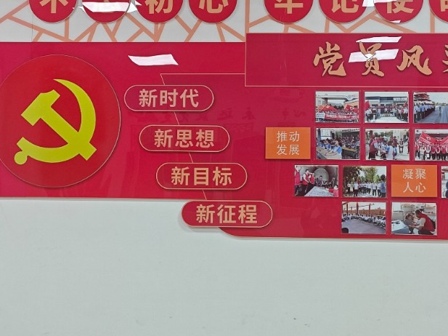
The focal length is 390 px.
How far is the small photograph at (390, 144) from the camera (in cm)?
202.2
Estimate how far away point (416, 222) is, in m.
1.999
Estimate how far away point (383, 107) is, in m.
2.027
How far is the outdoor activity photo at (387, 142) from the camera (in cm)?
202.2
